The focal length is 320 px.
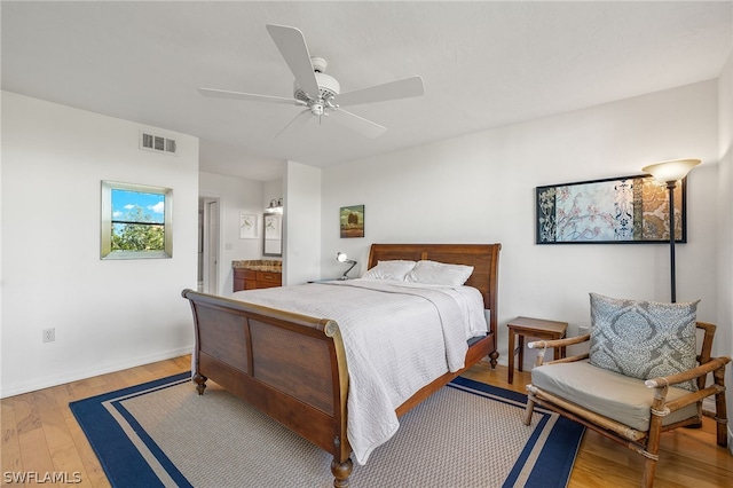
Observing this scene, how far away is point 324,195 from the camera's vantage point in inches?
206

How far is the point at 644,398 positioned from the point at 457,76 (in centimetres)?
233

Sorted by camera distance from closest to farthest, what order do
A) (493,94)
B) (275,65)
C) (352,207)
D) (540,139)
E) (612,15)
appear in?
1. (612,15)
2. (275,65)
3. (493,94)
4. (540,139)
5. (352,207)

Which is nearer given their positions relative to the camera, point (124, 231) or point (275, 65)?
point (275, 65)

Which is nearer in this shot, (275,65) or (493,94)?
(275,65)

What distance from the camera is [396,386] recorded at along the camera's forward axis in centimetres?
191

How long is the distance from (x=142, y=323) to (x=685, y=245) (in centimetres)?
498

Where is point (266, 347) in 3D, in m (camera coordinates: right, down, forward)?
(-0.63, 0.65, 2.03)

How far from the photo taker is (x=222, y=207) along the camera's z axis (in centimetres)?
594

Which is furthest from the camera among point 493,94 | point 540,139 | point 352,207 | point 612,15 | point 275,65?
point 352,207

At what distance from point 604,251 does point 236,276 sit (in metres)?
5.58

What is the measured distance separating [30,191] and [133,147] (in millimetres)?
911

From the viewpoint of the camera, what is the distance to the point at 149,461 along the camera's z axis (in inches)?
72.9

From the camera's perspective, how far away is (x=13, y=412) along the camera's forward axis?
236 cm

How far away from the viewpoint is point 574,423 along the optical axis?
7.47ft

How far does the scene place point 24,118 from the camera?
8.86ft

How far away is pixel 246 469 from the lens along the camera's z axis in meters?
1.80

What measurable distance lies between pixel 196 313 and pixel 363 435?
179cm

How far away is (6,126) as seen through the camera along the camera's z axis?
8.61 feet

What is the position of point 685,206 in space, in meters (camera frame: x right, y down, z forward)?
(2.47, -0.29, 2.49)

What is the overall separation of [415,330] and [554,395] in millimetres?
958

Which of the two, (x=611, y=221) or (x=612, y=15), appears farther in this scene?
(x=611, y=221)

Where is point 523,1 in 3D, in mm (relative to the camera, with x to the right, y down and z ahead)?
(812, -1250, 1661)
